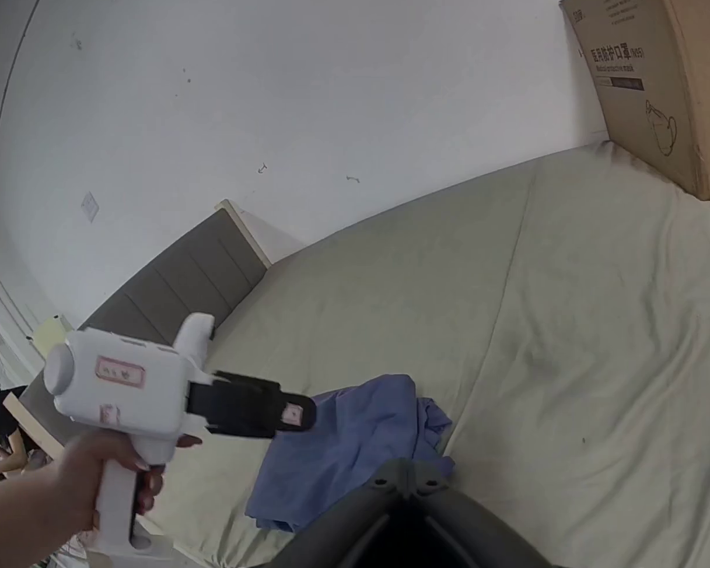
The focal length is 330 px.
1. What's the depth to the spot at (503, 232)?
24.8in.
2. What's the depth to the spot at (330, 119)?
45.2in.
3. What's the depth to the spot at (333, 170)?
49.6in.
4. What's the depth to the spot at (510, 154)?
39.9in.
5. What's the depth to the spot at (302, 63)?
41.5in.
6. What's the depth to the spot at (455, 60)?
35.6in.
